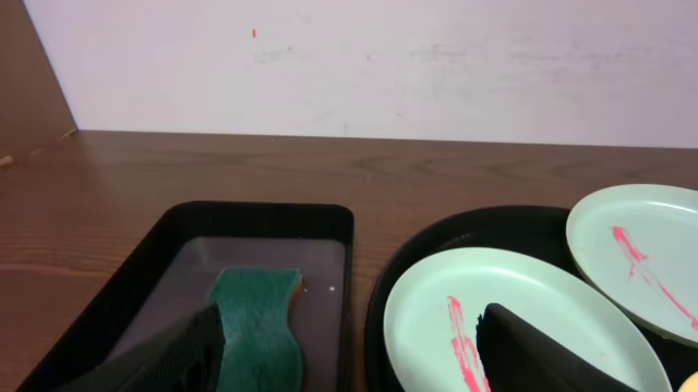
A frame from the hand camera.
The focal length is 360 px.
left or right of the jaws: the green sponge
left
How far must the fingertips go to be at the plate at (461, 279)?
about 24.9 cm
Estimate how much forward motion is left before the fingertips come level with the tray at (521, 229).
about 26.4 cm
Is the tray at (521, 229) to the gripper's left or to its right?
right
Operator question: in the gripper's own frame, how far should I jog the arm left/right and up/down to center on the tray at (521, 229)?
right: 18.9 cm, down: 13.2 cm
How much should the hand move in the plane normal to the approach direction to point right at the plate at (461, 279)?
right: 10.0 cm, down: 13.5 cm
